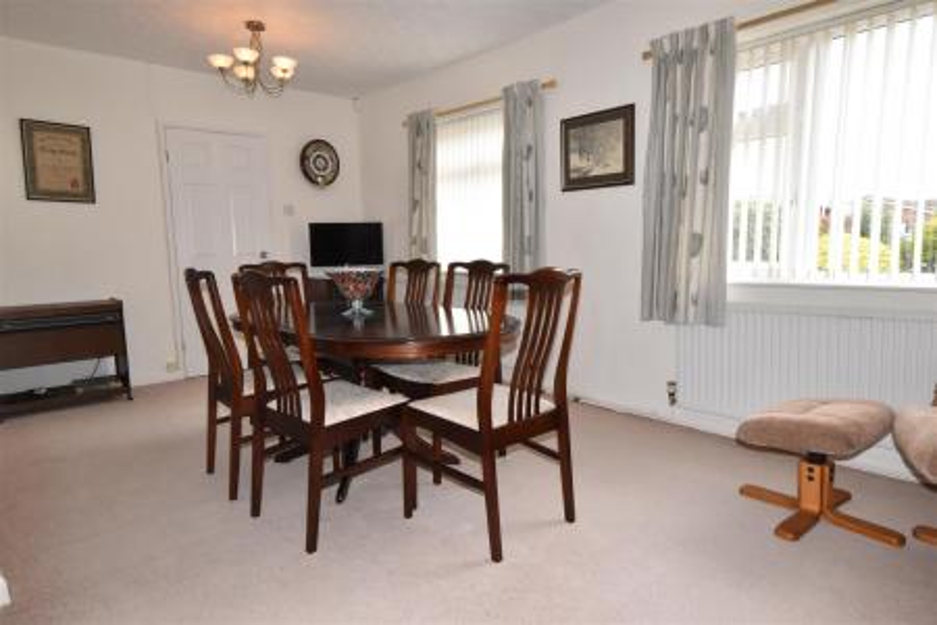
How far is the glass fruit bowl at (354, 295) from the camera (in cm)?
271.1
